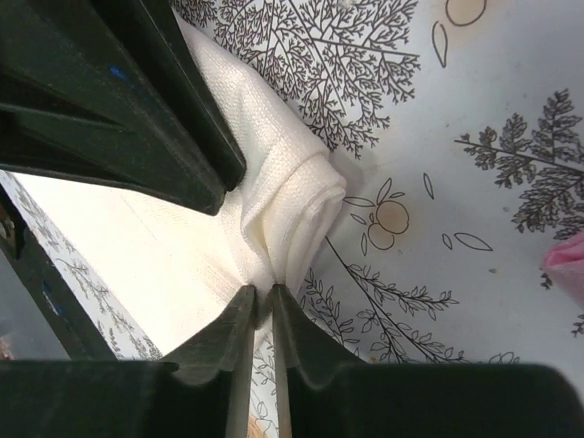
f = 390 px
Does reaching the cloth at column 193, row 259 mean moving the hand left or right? left
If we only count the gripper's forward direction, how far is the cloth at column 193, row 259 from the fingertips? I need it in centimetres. 2.6 centimetres
